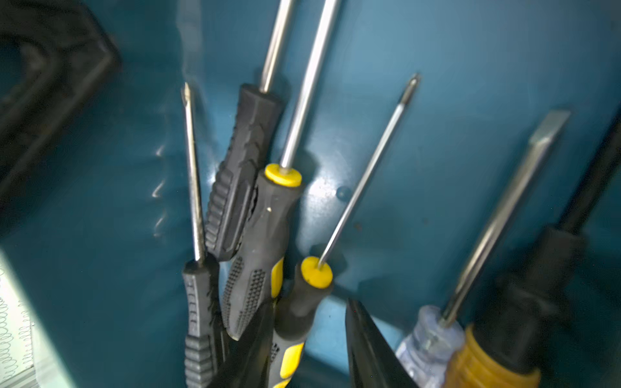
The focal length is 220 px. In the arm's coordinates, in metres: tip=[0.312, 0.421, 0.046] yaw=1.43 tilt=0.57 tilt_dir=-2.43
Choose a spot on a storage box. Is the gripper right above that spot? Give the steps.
Storage box: at (453, 100)
Spot straight below the gripper: (308, 315)
Offset right in the image ≈ 0.048 m
Offset up in the image ≈ 0.080 m
Image right, in the arm's axes = (cos(yaw), sin(yaw)) = (cos(1.43), sin(1.43)) = (0.140, 0.990)
Image up, in the arm's axes = (-sin(yaw), cos(yaw)) = (-0.990, 0.140)
Move = offset right × image right + offset up × image up = 0.048 × (0.140, 0.990) + 0.080 × (-0.990, 0.140) = (-0.072, 0.059) m
New position = tip + move = (0.312, 0.421) + (-0.072, 0.059) = (0.240, 0.480) m
Distance to move = √((-0.072)² + 0.059²) = 0.093 m
Lined up (within 0.02 m)? 0.093 ≥ 0.02, so no
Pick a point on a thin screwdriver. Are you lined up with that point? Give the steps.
Thin screwdriver: at (316, 273)
Spot straight below the gripper: (308, 315)
Offset right in the image ≈ 0.002 m
Offset up in the image ≈ 0.019 m
Image right, in the arm's axes = (cos(yaw), sin(yaw)) = (cos(1.43), sin(1.43)) = (0.140, 0.990)
Image up, in the arm's axes = (-sin(yaw), cos(yaw)) = (-0.990, 0.140)
Move = offset right × image right + offset up × image up = 0.002 × (0.140, 0.990) + 0.019 × (-0.990, 0.140) = (-0.019, 0.005) m
New position = tip + move = (0.312, 0.421) + (-0.019, 0.005) = (0.293, 0.426) m
Distance to move = √((-0.019)² + 0.005²) = 0.01965 m
Lined up (within 0.02 m)? 0.01965 < 0.02, so yes
